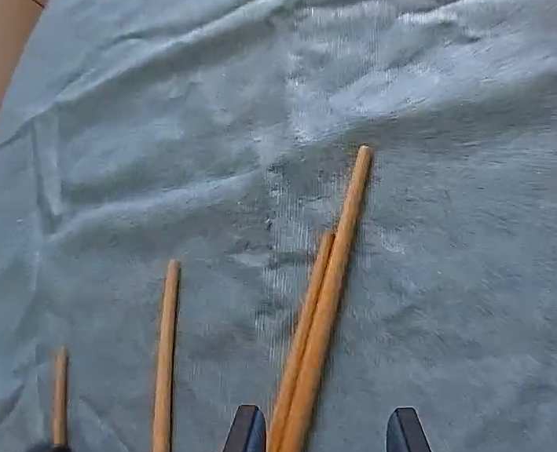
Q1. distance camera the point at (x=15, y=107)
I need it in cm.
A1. 37.5 centimetres.

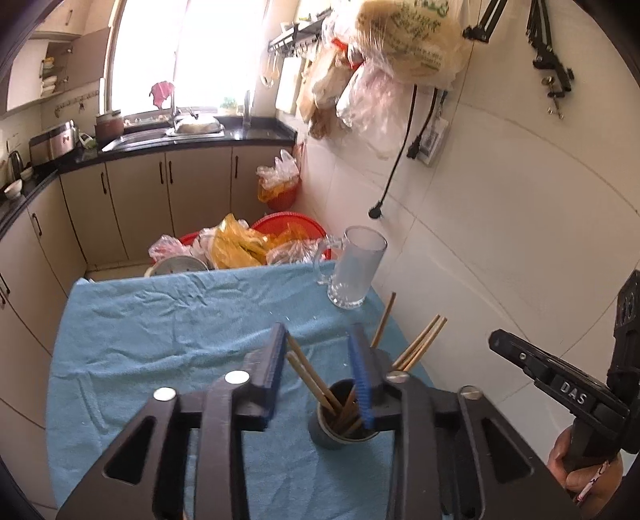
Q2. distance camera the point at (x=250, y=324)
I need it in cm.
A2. 41.5 centimetres.

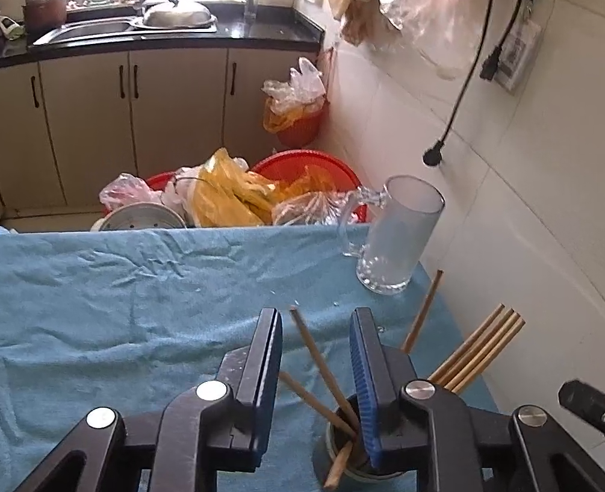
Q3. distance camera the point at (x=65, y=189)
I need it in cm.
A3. 135.9 centimetres.

